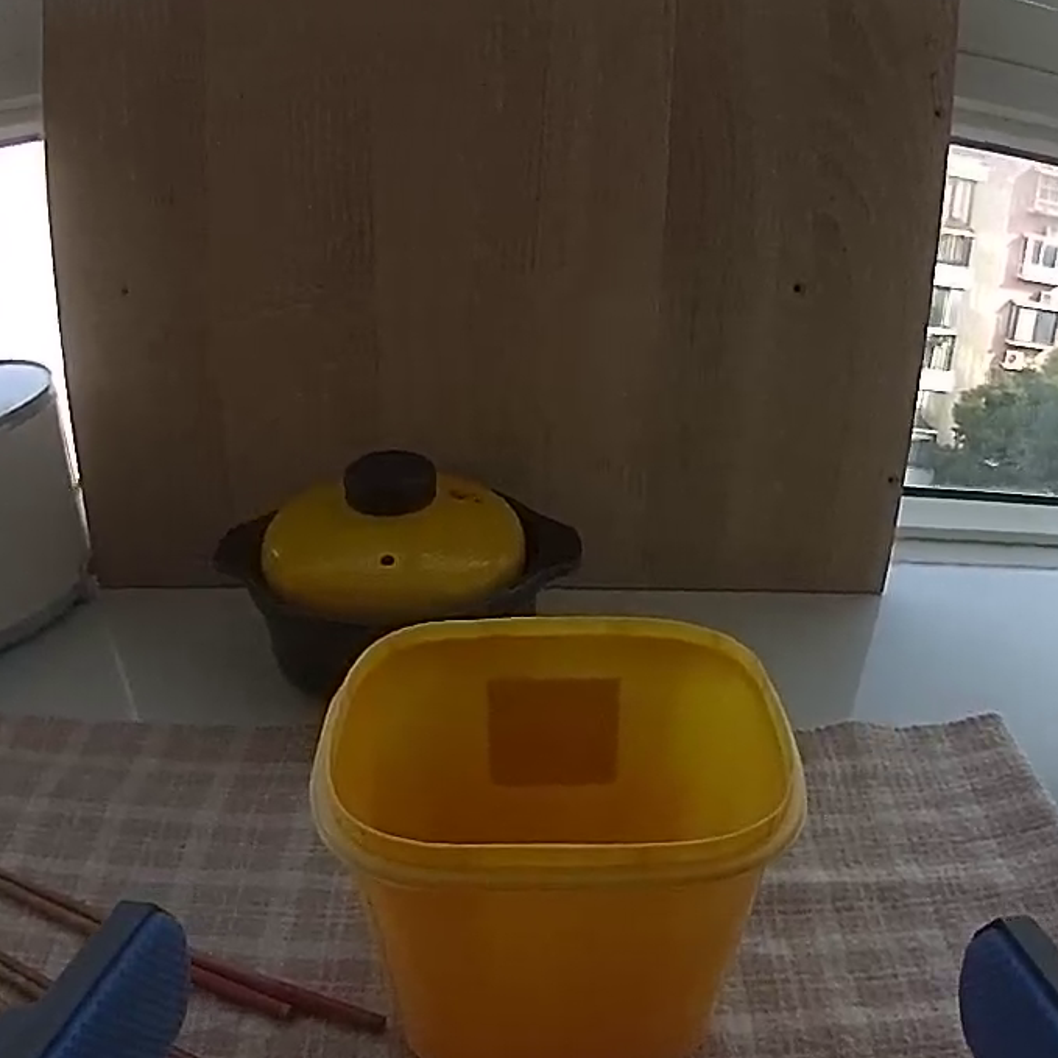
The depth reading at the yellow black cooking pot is 48.0 cm.
